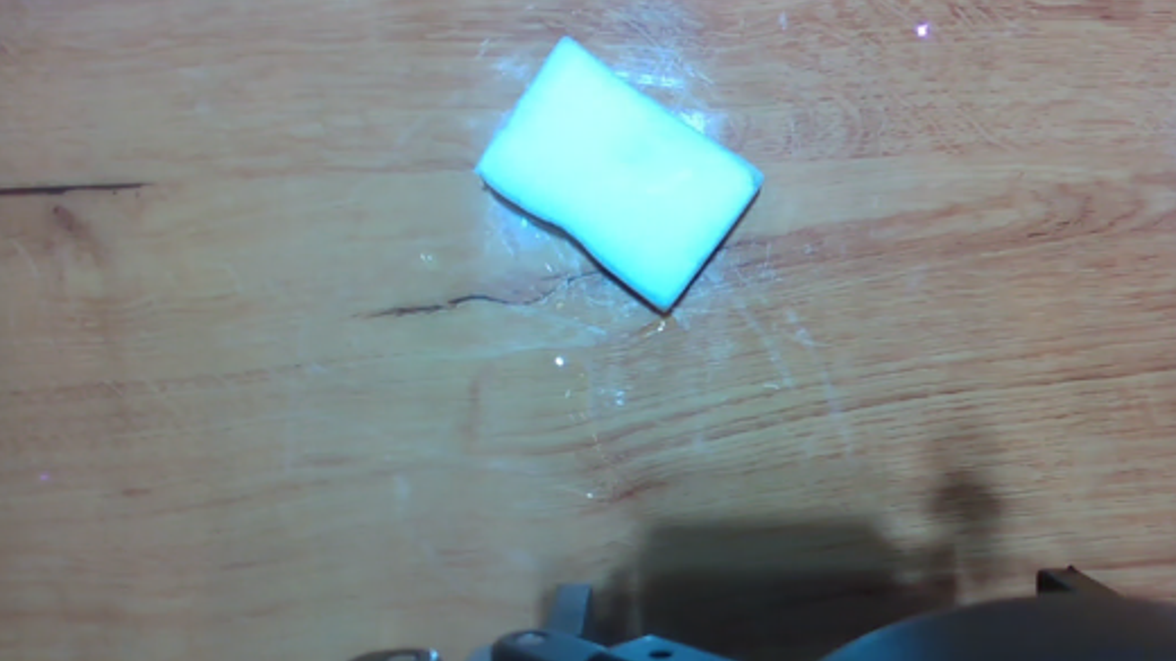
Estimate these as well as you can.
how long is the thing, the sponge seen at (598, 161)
Around 3.7 in, longest side.
